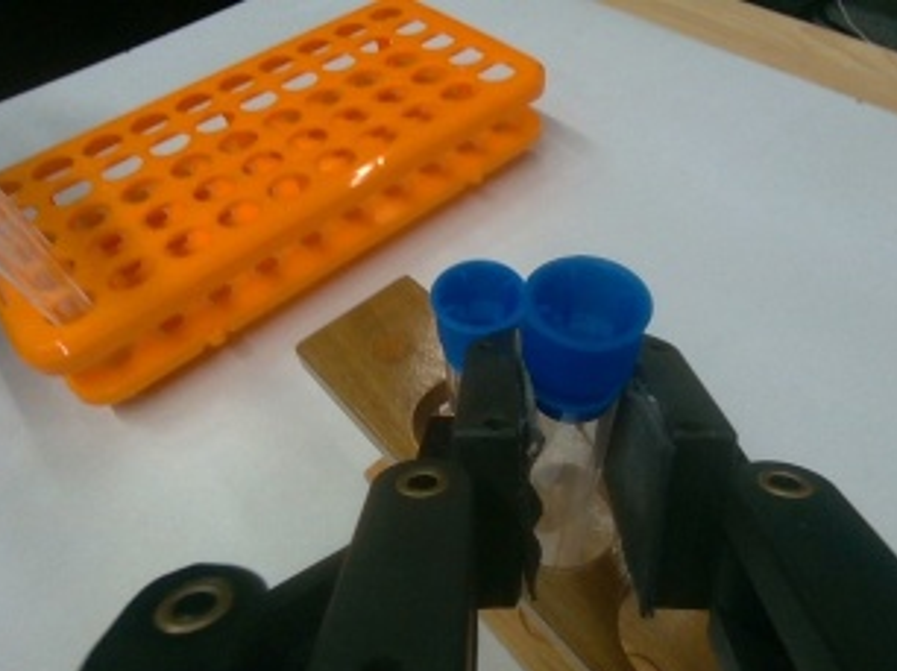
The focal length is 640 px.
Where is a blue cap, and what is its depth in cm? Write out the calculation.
Pixel: (587, 300)
Opposite edges: (522, 333), (641, 343)
Size in the image = √((641 − 522)² + (343 − 333)²) = 119 px
Real size ≈ 1.3 cm
Distance from the camera = focal length × real size / size in the image = 640 × 1.3 / 119 = 7.0 cm
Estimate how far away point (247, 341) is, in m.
0.271
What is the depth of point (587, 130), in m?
0.342
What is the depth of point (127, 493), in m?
0.232
